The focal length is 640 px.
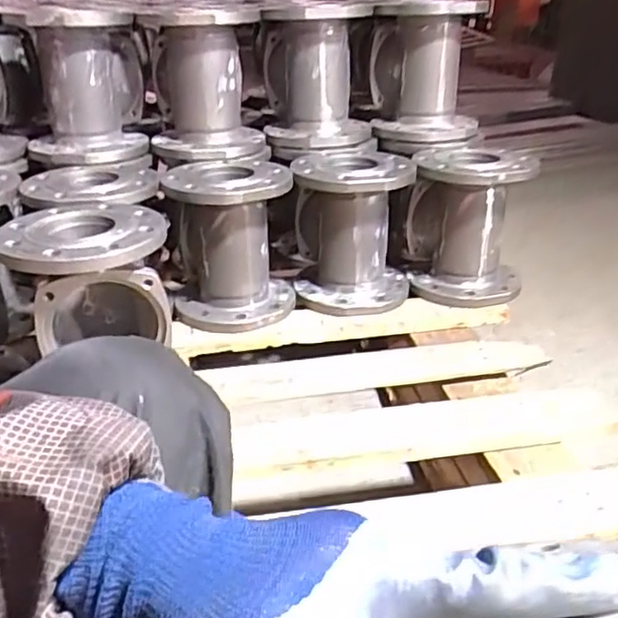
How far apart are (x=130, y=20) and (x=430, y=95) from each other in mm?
508

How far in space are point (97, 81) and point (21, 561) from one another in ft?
2.947

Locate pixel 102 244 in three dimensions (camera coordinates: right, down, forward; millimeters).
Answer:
(-231, -73, 718)

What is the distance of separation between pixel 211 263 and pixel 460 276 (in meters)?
0.405

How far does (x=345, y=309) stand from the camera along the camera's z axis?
3.317 ft

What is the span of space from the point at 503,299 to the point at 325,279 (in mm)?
289

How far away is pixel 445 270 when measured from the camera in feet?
3.486

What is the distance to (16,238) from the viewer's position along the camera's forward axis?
74.1 centimetres

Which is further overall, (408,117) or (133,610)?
(408,117)

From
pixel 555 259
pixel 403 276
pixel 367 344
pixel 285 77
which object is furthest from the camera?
pixel 555 259

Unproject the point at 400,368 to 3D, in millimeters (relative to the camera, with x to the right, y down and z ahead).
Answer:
(126, 83, 885)

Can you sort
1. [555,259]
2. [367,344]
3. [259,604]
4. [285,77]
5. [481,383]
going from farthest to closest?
[555,259] → [285,77] → [367,344] → [481,383] → [259,604]

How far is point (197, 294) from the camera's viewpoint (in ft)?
3.383

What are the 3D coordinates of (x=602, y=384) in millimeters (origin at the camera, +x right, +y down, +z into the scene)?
(518, 133, 1129)

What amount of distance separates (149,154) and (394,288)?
462mm

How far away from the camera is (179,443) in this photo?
327mm

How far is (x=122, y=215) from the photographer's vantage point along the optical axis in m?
0.811

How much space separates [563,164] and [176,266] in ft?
4.638

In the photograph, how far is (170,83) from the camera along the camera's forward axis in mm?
1051

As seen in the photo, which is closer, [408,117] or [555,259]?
[408,117]

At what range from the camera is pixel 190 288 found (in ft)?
3.525

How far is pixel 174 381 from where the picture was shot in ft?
1.079

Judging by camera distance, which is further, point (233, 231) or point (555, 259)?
point (555, 259)
